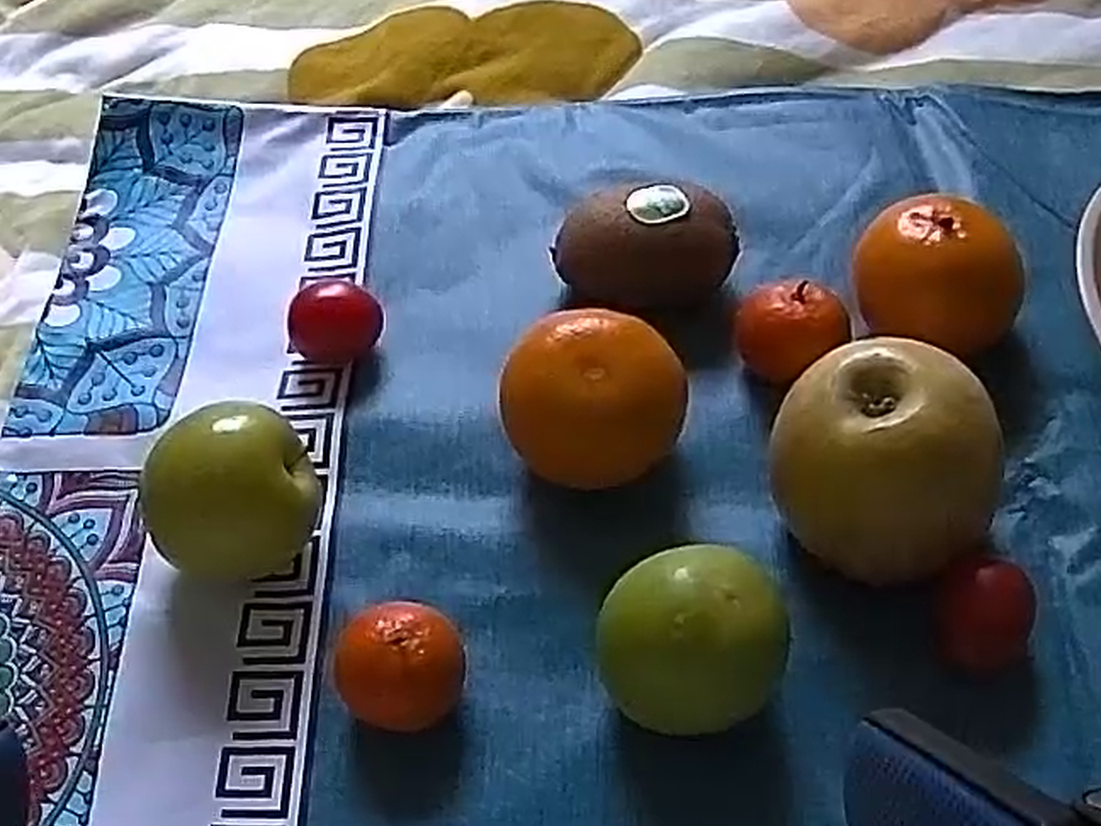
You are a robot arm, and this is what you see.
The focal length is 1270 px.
[request] If a robot planned a grasp for the large yellow-green apple at column 887, row 461 assuming it was the size of the small tangerine at column 400, row 665, would it underestimate or overestimate the object's width?
[reply] underestimate
[request] Is the arm less likely to bump nearby things while moving the large yellow-green apple at column 887, row 461 than while moving the small tangerine at column 400, row 665?
[reply] no
[request] Which arrow key, right or left, moves a cursor on this image from the large yellow-green apple at column 887, row 461 toward the small tangerine at column 400, row 665?
[reply] left
[request] Where would you grab the small red fruit at column 986, row 614, its left or right side, to pull it out toward the nearest side edge of the image?
[reply] right
[request] If I pad the canvas so the small red fruit at column 986, row 614 ends up centred, which side needs the extra padding, right or left?
[reply] right
